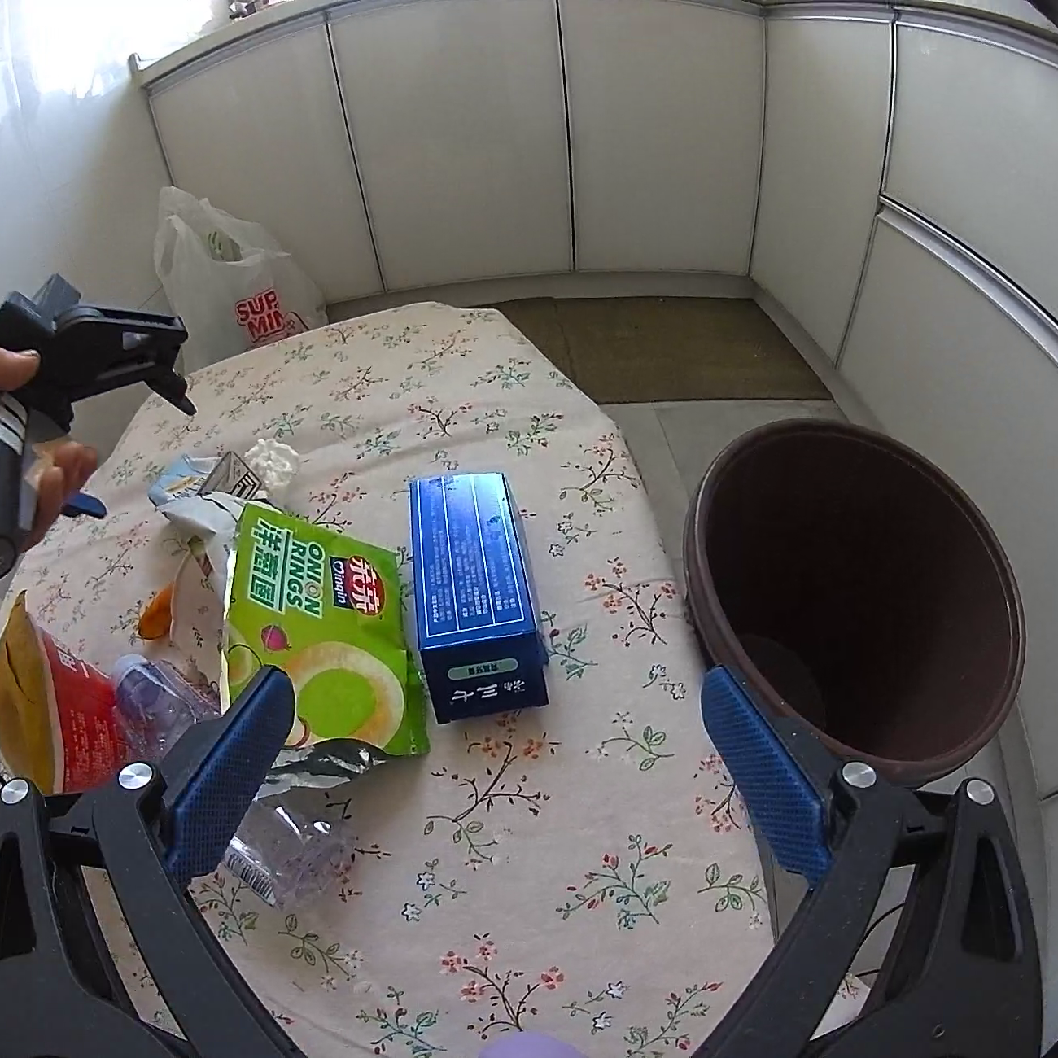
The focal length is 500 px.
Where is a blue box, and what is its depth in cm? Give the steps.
Location: (475, 601)
Opposite edges: (415, 603), (530, 583)
Span in the image = √((530 - 415)² + (603 - 583)²) = 117 px
Physical span ≈ 5.7 cm
Distance from the camera = focal length × physical span / span in the image = 500 × 5.7 / 117 = 24.4 cm
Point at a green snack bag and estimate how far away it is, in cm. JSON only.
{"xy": [312, 608], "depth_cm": 23.3}
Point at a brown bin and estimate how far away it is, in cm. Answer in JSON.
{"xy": [846, 578], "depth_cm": 38.1}
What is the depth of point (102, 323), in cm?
18.0
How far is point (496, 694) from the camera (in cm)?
22.6
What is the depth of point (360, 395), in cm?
42.8
